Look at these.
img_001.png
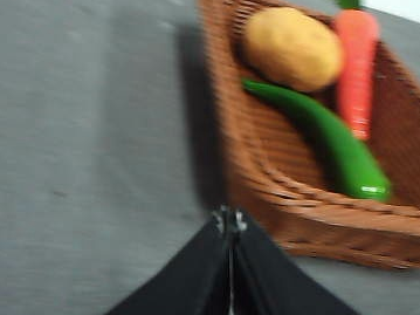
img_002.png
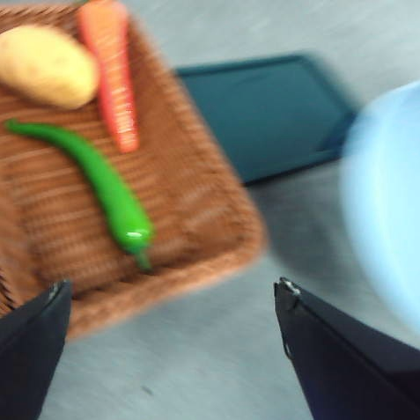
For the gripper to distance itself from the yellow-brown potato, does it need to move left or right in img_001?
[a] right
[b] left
b
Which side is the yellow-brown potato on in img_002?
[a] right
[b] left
b
